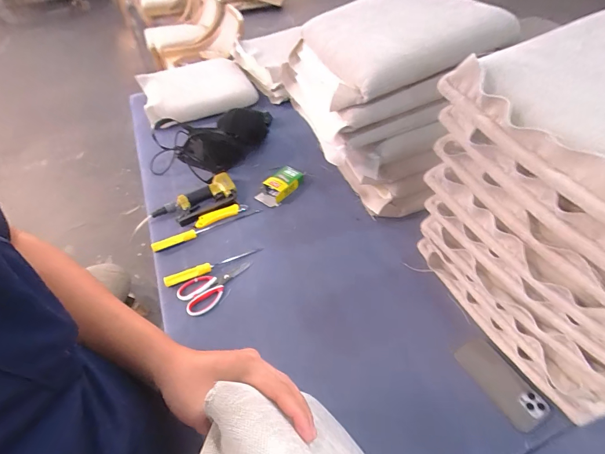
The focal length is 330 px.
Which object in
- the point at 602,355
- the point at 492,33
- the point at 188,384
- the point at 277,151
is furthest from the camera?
the point at 277,151

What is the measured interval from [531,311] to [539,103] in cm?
34.1

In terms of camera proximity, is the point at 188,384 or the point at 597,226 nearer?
the point at 188,384

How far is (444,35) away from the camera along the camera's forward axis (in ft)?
2.344

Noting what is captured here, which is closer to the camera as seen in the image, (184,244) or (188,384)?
(188,384)

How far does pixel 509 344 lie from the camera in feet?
2.142

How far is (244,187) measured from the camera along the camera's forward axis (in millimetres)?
1122

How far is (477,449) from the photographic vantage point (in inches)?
23.03

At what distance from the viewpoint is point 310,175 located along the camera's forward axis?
111.3 centimetres

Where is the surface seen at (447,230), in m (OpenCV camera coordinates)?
(0.299, 0.008, 0.674)

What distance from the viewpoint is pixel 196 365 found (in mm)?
342

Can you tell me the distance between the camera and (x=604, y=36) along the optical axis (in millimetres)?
469

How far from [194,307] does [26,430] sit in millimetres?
571

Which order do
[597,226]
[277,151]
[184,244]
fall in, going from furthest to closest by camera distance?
[277,151], [184,244], [597,226]

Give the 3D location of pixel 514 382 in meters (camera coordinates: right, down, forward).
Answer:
(0.414, 0.304, 0.637)

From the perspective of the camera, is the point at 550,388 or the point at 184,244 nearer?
the point at 550,388

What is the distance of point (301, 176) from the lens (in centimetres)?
106.7

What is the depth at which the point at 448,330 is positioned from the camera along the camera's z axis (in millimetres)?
709

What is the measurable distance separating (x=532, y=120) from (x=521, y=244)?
0.192 m

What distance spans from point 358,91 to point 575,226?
459 millimetres

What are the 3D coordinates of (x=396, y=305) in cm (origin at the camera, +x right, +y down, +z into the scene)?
(22.0, 18.5, 76.6)

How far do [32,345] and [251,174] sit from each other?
0.947 meters

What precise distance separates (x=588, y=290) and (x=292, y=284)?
1.917 ft
